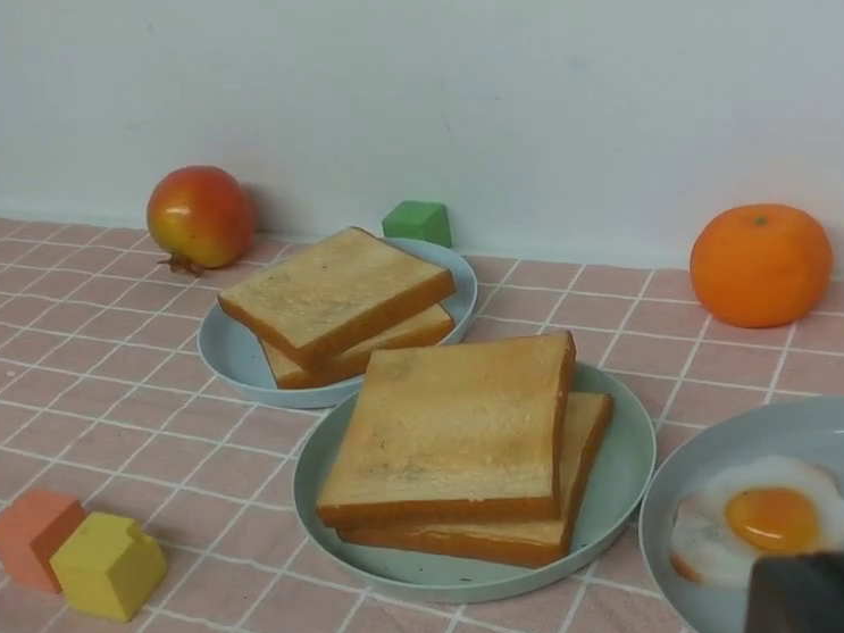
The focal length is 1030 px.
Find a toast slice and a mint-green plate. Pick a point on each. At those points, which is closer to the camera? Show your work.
Toast slice: pixel (348, 288), depth ≈ 65.5 cm
Mint-green plate: pixel (424, 577), depth ≈ 48.4 cm
Depths: 48.4 < 65.5
Closer to the camera: mint-green plate
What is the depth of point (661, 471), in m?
0.483
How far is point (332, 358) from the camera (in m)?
0.625
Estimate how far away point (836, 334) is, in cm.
58.1
